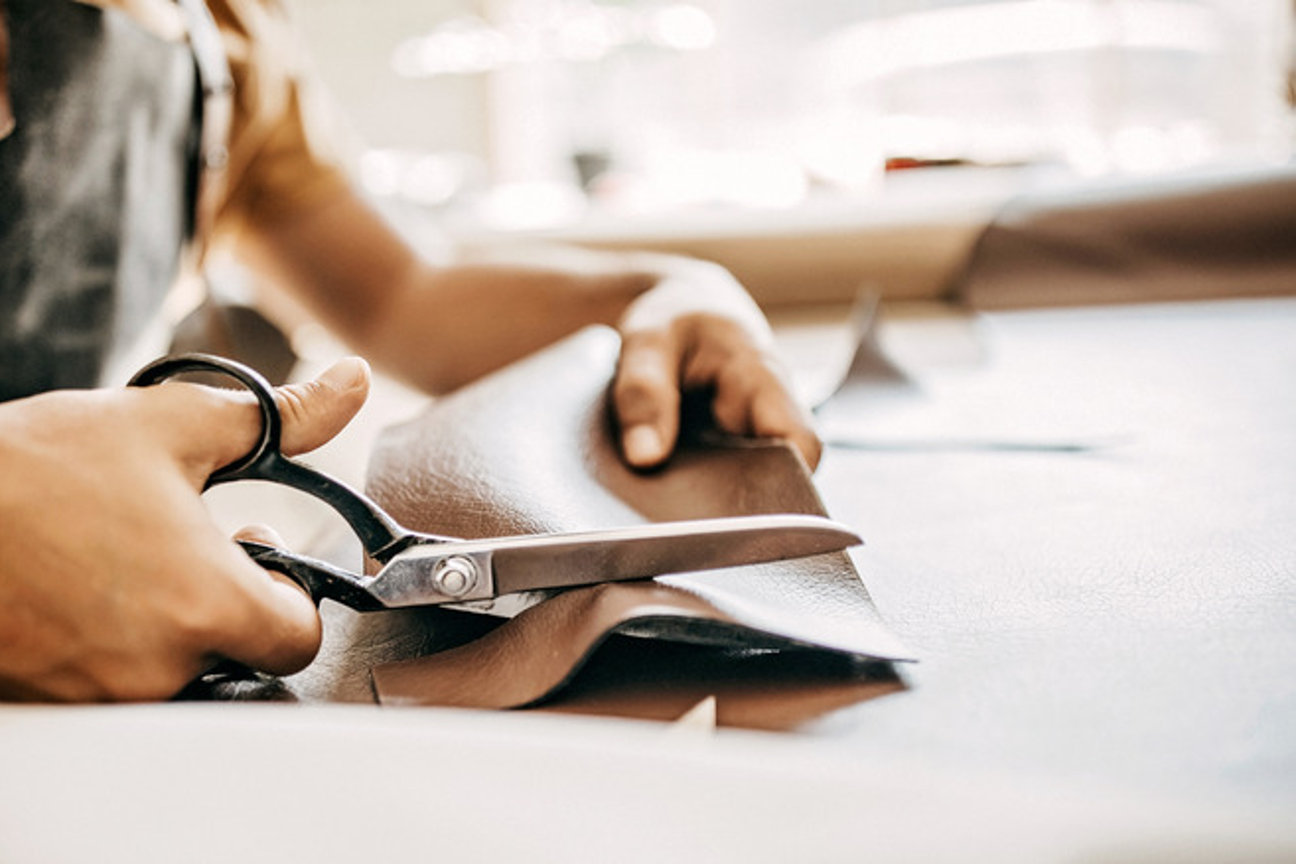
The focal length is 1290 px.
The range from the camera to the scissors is 16.5 inches.
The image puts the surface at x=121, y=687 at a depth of 14.6 inches.
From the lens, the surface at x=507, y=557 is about 16.5 inches away.
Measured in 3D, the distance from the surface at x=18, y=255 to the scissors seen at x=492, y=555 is 12.6 inches.
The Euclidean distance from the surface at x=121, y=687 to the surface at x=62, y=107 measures 14.2 inches.
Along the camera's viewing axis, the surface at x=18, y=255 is 23.9 inches out.
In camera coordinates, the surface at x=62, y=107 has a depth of 24.7 inches.
